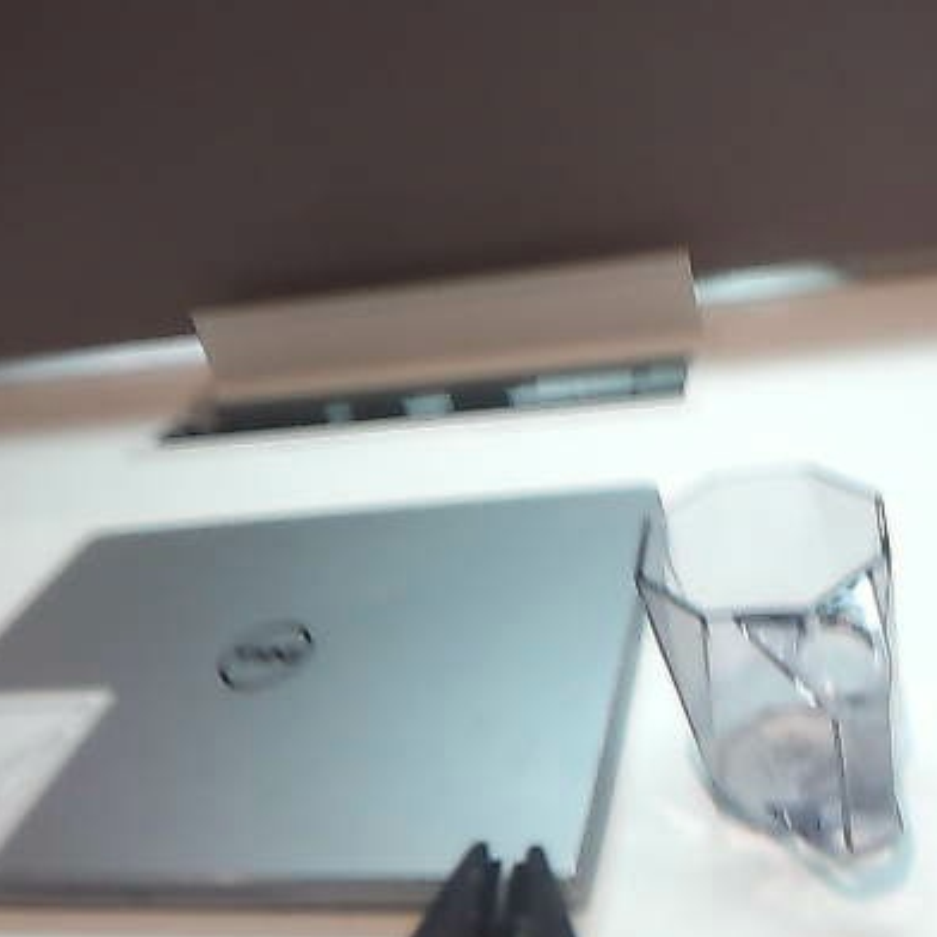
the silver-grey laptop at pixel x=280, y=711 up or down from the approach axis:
down
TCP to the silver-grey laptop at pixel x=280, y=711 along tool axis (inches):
10.2
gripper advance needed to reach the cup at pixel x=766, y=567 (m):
0.244
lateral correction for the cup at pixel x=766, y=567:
right
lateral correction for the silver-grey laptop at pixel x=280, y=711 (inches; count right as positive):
-5.1
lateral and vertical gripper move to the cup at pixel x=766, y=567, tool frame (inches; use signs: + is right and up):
(2.3, -5.8)
